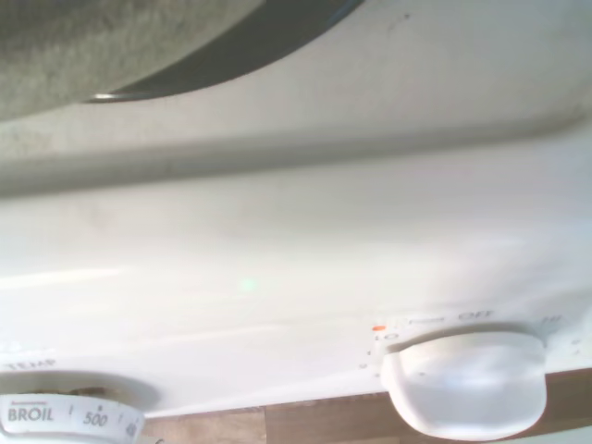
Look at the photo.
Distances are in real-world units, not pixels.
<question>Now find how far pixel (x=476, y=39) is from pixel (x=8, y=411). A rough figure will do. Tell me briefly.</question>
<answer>Around 6in, point to point.</answer>
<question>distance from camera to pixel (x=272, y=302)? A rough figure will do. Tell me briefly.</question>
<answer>Close to 5in.</answer>
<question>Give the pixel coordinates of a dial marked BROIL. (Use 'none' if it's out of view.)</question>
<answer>(x=66, y=413)</answer>
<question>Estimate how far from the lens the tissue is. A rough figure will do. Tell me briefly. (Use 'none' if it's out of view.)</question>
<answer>none</answer>
